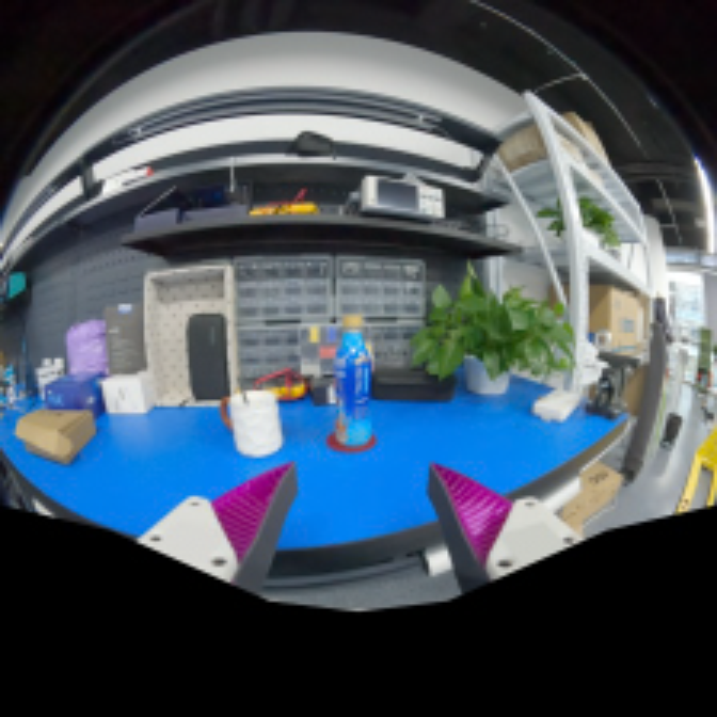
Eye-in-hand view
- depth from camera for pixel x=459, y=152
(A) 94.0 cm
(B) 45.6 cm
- (A)
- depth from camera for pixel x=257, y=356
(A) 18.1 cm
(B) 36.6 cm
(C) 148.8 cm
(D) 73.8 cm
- (D)
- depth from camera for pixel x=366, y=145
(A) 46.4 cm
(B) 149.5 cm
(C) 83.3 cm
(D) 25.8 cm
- (C)
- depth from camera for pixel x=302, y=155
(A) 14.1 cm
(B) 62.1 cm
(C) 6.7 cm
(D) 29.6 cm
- (B)
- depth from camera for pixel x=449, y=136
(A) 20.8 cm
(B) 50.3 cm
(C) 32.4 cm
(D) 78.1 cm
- (D)
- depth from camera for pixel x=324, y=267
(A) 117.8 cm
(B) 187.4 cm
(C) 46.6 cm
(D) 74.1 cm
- (D)
